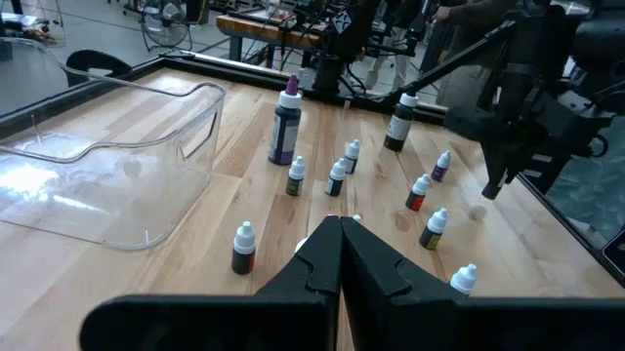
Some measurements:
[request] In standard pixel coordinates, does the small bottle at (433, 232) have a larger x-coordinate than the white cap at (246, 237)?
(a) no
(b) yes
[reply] (b)
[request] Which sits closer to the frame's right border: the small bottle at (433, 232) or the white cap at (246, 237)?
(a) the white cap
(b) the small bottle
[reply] (b)
